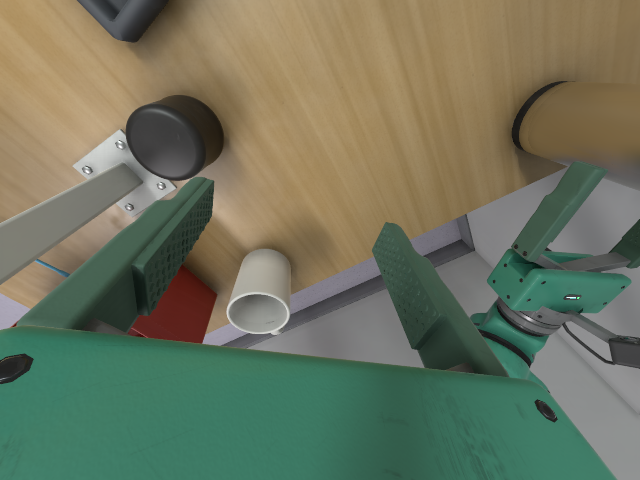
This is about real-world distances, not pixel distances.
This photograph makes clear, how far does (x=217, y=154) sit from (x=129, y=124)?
0.271 feet

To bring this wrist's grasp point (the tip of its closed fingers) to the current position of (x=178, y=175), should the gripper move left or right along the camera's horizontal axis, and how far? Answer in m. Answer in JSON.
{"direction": "left", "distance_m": 0.127}

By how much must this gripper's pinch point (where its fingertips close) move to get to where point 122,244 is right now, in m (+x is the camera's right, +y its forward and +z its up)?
(-0.048, -0.072, -0.014)

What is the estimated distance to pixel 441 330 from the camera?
9.3 cm

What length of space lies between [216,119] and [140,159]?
8.7 centimetres

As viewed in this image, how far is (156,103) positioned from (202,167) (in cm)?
6.1

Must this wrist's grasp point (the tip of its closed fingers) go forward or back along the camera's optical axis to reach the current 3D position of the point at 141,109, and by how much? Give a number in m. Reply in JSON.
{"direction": "forward", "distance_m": 0.067}

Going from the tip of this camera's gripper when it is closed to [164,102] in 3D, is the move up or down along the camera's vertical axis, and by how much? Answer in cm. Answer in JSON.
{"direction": "up", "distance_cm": 11.0}

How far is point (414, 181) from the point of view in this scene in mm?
335

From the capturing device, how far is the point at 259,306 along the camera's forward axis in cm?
37.3

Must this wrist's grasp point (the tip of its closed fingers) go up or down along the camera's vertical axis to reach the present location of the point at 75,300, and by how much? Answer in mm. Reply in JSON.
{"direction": "down", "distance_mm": 26}

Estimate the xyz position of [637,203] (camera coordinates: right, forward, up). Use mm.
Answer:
(512, 403, 59)

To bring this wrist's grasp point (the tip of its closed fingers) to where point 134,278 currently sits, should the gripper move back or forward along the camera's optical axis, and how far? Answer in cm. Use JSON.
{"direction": "back", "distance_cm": 7.3}

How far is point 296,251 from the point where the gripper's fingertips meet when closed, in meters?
0.243

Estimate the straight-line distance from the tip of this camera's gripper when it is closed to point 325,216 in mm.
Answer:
211

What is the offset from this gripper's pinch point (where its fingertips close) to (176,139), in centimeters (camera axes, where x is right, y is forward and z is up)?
(-11.9, 8.0, 7.8)

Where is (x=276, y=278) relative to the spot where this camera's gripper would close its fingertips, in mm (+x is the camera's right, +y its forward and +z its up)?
(-46, 183, -63)

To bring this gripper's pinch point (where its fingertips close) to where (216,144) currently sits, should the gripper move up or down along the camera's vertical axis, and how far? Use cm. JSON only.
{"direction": "up", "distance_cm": 8.9}

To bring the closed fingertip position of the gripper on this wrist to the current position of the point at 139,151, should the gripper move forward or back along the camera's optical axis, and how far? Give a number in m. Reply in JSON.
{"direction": "forward", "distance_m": 0.084}

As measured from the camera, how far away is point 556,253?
280 mm
